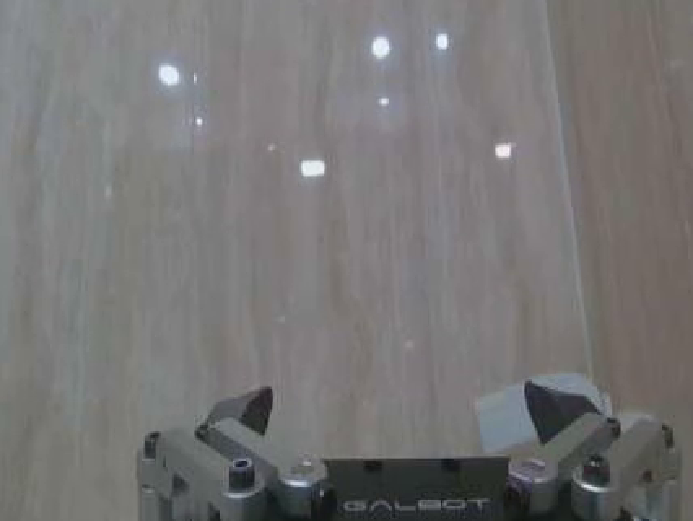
is pixel (353, 21) further away than 2 metres from cam
(a) Yes
(b) No
Answer:
b
Let me check the distance from pixel (303, 336) to pixel (353, 21).
(a) 0.182 metres
(b) 0.594 metres
(c) 0.329 metres
(d) 0.101 metres
Answer:
c
Find the depth of pixel (31, 510).
(a) 0.899 metres
(b) 0.633 metres
Answer:
b
When you look at this photo, can you tell me which of the two, pixel (348, 170) or pixel (690, 248), is positioned farther away from the camera that took it?
(a) pixel (348, 170)
(b) pixel (690, 248)
Answer:
a
Is distance camera to pixel (303, 336) smaller than 0.3 metres?
(a) No
(b) Yes
Answer:
a
